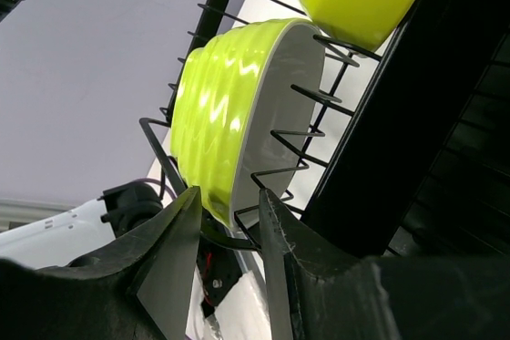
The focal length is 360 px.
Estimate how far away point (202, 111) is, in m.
0.156
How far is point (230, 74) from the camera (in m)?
0.143
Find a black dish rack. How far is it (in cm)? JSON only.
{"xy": [457, 187], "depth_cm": 22.3}
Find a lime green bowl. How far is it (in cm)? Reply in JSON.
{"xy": [237, 96], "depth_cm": 13.8}
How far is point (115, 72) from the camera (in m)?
0.647
